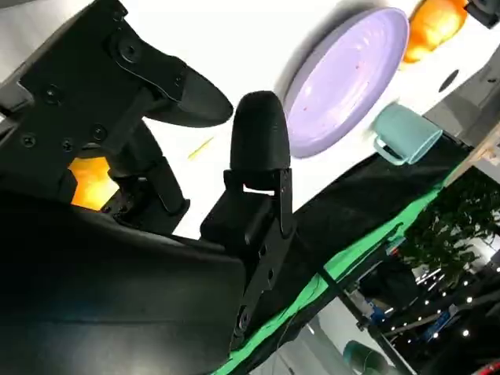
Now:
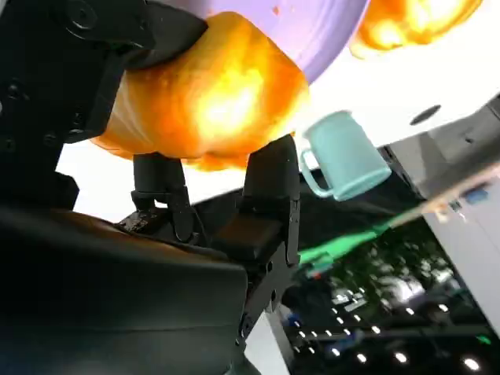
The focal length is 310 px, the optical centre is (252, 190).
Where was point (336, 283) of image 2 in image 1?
[409, 261]
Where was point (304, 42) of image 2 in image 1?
[371, 75]
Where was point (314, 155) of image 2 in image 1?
[381, 137]
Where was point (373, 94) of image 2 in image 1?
[408, 84]
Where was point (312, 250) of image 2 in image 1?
[389, 222]
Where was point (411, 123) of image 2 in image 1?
[440, 90]
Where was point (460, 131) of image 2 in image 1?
[480, 76]
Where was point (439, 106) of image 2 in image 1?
[457, 70]
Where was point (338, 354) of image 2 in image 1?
[436, 336]
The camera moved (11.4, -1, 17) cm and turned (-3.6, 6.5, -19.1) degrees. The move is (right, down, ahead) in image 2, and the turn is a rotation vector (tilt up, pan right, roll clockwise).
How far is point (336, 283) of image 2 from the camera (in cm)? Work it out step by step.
In image 1: (409, 261)
Lens distortion: small
Without the rotation = (409, 261) rotated by (3.6, -6.5, 19.1) degrees = (339, 277)
Disparity in y = 277 - 283 = -6 px, too small to triangulate
Depth by eye ~ 415.7 cm
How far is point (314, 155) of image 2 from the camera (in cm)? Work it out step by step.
In image 1: (381, 137)
Lens distortion: small
Without the rotation = (381, 137) rotated by (3.6, -6.5, 19.1) degrees = (356, 158)
Disparity in x = 356 - 314 = 42 px
Pixels from centre = 356 - 252 = 104 px
Depth = (focal length * move right - pixels from centre * move ahead) / disparity = (310 * 11.4 - 104 * 17) / 42 = (3534 - 1768) / 42 = 1766 / 42 = 42.0 cm
